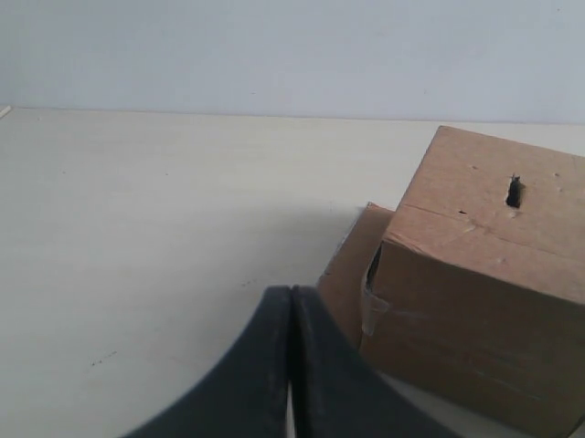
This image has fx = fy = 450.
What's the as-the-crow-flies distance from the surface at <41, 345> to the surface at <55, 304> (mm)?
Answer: 37 mm
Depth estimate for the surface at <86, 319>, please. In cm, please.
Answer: 32.5 cm
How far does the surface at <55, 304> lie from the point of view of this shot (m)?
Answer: 0.335 m
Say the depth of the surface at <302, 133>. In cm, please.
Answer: 58.3 cm
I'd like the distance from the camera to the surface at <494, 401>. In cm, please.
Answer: 26.1 cm
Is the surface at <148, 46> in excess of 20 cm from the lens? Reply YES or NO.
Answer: YES
